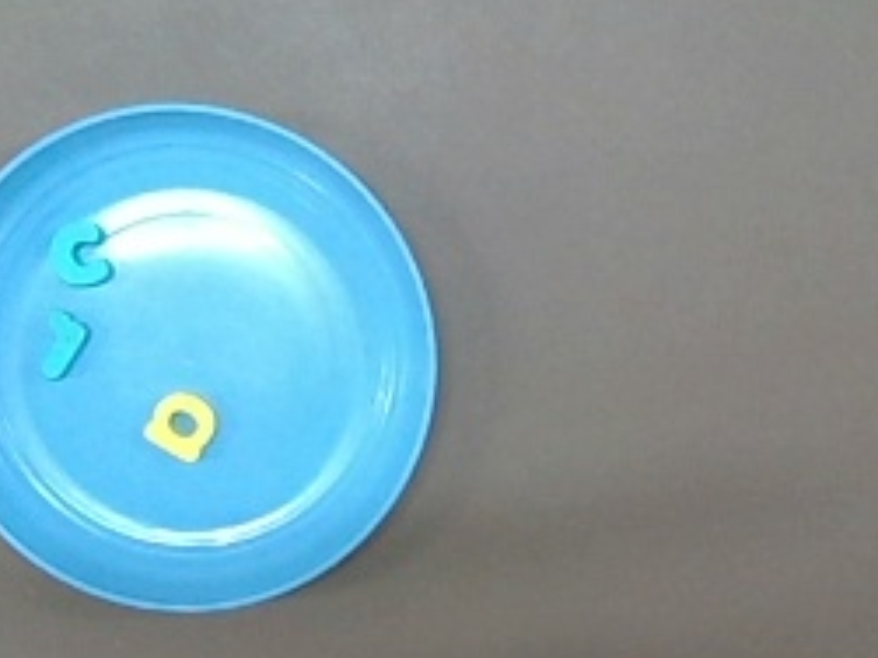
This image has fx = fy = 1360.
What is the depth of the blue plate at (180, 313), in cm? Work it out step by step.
Real span: about 19.8 cm
Opposite edges: (180, 106), (180, 610)
Span in pixels = 610 - 106 = 504 px
Distance from the camera = focal length * real span / span in pixels = 1360 * 19.8 / 504 = 53.4 cm
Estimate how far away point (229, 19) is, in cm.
53.0
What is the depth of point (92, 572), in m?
0.546
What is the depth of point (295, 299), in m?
0.545
